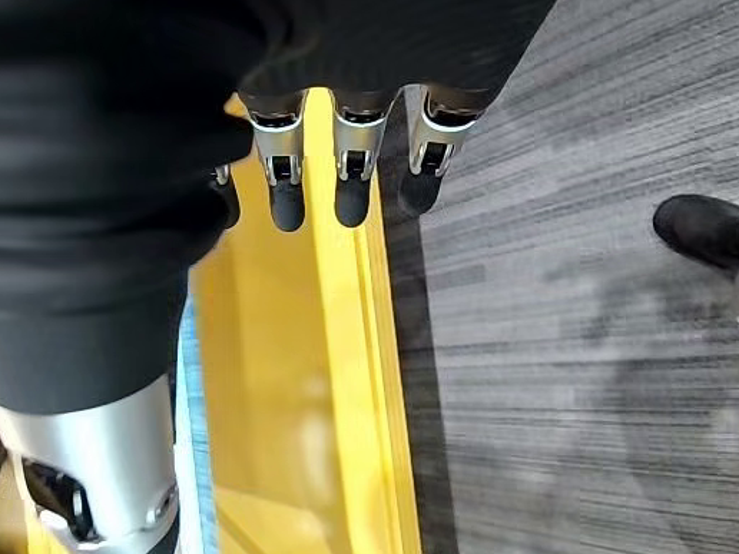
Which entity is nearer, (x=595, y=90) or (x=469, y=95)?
(x=469, y=95)

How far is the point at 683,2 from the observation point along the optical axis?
0.568 metres

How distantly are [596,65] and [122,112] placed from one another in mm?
706

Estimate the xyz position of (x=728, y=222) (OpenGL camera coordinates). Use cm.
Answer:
(37.1, 5.6, -50.7)

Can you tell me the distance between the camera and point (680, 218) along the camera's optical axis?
21.91 inches

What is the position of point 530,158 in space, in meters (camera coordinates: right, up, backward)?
(0.227, 0.169, -0.675)

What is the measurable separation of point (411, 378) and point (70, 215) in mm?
789

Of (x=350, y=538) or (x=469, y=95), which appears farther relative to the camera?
(x=350, y=538)

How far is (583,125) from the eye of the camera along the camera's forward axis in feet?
2.080

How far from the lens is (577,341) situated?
641mm

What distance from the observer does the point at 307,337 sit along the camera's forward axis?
69.5cm

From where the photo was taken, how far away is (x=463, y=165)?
74.0 cm

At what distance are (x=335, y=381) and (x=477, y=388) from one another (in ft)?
0.768

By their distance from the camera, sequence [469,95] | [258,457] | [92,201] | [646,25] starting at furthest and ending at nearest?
[258,457] → [646,25] → [469,95] → [92,201]

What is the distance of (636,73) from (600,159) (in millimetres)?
106

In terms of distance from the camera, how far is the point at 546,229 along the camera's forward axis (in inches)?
26.11

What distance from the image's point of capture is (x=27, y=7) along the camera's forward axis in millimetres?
38

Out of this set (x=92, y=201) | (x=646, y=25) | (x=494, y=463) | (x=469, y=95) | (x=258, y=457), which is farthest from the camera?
(x=258, y=457)

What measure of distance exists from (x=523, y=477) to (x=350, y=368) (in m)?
0.310

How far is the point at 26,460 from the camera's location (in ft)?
0.218

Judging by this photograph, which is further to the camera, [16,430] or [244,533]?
[244,533]

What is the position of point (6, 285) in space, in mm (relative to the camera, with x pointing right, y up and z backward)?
(-44, -1, -51)
